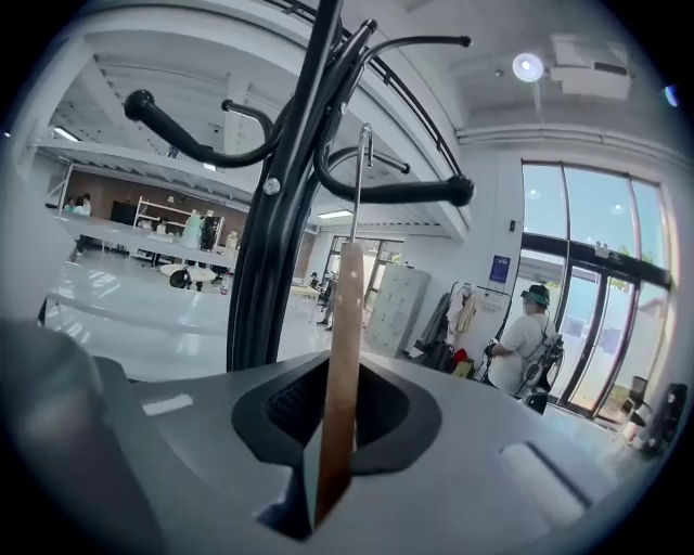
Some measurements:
Q: What is the true 3D distance from pixel (382, 305) to pixel (230, 221)?
(A) 0.93 metres
(B) 1.64 metres
(C) 5.10 metres
(D) 2.89 metres
A: C
Q: Calculate the distance from pixel (467, 166) to pixel (444, 145).
(A) 0.65 metres
(B) 1.16 metres
A: B
Q: Pixel (410, 286) to pixel (425, 345), how far?
(A) 1.14 metres
(B) 2.44 metres
(C) 0.78 metres
(D) 1.67 metres
A: A
Q: How far does pixel (425, 345) lie from the point of view of this shot?
(A) 2.74 metres
(B) 4.45 metres
(C) 1.03 metres
(D) 1.68 metres
A: A
